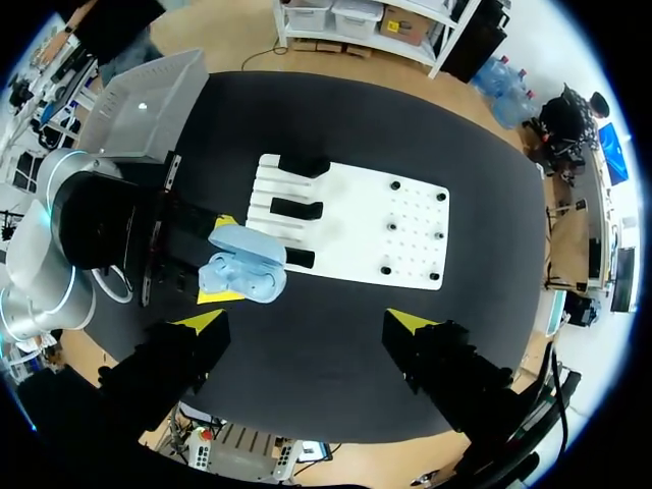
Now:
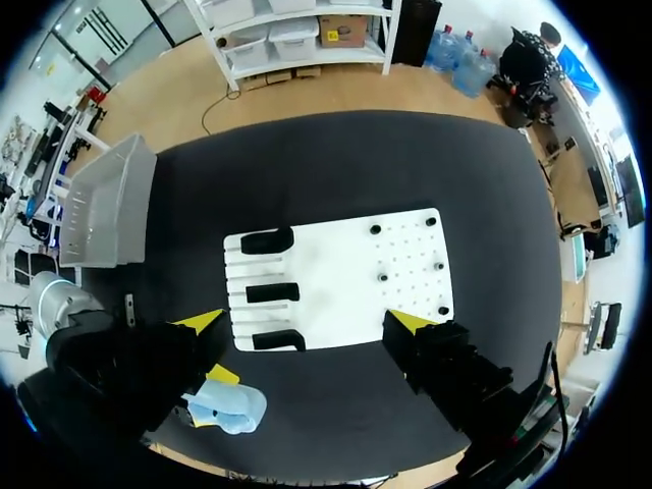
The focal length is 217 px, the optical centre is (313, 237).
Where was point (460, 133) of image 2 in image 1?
[484, 143]
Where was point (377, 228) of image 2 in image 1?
[397, 185]
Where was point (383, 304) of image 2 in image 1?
[386, 250]
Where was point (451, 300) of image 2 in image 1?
[443, 270]
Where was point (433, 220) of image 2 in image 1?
[443, 196]
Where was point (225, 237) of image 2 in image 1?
[262, 155]
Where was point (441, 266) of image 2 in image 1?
[441, 236]
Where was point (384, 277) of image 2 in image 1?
[393, 227]
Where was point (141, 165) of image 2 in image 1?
[195, 77]
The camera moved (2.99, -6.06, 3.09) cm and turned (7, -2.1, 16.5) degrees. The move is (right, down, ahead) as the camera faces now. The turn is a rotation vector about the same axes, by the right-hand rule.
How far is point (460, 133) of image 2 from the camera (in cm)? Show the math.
In image 1: (484, 143)
Lens distortion: too large to triangulate
Depth by eye ≈ 28.4 cm
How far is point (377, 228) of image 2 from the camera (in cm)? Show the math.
In image 1: (397, 185)
Lens distortion: too large to triangulate
Depth by eye ≈ 25.5 cm
